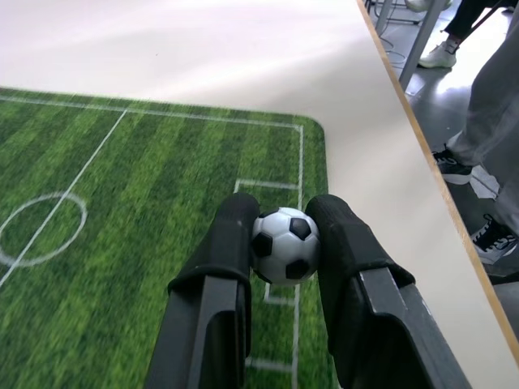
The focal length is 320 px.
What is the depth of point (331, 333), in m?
0.074
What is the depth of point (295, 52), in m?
0.268
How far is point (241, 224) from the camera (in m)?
0.080
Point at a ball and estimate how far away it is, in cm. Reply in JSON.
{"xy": [285, 243], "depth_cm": 8.3}
